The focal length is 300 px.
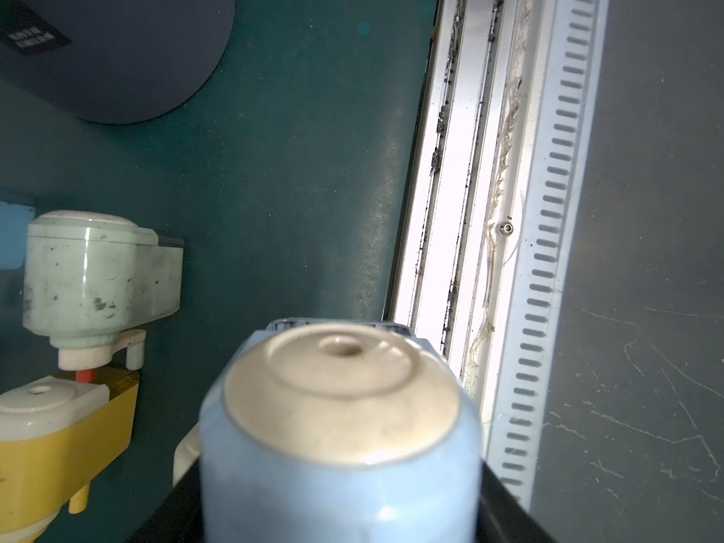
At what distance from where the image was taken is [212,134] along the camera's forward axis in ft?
0.77

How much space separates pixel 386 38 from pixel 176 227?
0.22 meters

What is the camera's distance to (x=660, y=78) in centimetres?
26.0

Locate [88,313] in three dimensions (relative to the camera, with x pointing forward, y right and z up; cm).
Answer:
(15.2, -14.8, -2.1)

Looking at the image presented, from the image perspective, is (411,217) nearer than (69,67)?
No

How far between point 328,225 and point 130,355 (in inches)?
6.82

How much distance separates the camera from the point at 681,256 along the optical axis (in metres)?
0.26

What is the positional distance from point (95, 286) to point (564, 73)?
0.36m

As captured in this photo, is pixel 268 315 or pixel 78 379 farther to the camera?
pixel 268 315

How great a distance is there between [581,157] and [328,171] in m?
0.20

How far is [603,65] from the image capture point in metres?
0.26

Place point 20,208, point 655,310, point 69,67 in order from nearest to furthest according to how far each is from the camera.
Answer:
point 69,67
point 20,208
point 655,310

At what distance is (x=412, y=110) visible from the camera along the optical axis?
24.9 cm

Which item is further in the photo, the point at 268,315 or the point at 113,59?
the point at 268,315

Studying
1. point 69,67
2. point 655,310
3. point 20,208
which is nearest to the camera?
point 69,67

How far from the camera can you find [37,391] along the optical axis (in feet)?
0.56

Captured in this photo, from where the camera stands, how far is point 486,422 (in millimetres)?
251

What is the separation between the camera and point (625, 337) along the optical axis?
258mm

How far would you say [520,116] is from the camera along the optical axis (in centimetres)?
25.2

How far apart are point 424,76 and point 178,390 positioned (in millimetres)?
311

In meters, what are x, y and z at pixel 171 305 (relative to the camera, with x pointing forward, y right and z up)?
(0.217, -0.144, -0.024)

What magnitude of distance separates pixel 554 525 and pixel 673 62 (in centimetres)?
35.3

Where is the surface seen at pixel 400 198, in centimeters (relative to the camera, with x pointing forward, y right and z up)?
(24.9, 3.0, 5.6)
